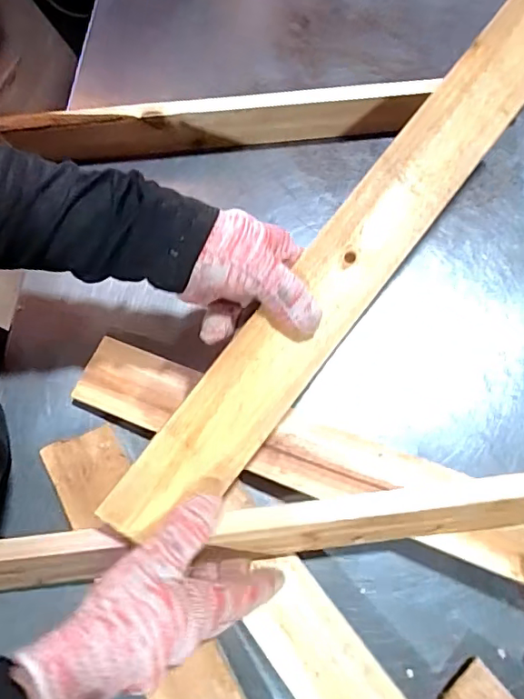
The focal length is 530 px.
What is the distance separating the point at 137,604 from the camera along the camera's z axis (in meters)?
0.31

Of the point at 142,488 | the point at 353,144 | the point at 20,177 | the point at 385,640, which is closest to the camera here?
the point at 20,177

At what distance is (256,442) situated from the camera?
0.35m

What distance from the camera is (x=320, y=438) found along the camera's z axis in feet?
1.42

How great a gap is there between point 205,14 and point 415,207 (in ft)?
1.30

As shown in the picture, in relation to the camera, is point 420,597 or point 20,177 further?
point 420,597

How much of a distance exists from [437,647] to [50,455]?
34.8 centimetres

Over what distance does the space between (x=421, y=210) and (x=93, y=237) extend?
22.6 centimetres

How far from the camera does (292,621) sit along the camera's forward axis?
15.94 inches

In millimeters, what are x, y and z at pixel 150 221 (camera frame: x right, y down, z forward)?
(-67, -78, 316)

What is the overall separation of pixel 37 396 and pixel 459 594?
39.5cm

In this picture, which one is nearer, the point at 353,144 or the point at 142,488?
the point at 142,488

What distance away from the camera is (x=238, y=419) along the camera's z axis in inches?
13.88

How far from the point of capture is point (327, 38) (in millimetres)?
570

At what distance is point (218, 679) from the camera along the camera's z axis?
0.40 m

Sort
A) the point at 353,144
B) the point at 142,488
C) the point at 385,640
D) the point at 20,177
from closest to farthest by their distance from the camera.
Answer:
1. the point at 20,177
2. the point at 142,488
3. the point at 385,640
4. the point at 353,144

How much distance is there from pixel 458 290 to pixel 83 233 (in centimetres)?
34.5

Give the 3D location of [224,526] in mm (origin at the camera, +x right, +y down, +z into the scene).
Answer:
(-24, 118, 363)

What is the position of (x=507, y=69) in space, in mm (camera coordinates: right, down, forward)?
(182, -208, 368)

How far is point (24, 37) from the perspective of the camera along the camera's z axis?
1.46 metres

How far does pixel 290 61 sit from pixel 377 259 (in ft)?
1.07

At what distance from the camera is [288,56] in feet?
1.85

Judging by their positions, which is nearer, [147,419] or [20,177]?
[20,177]
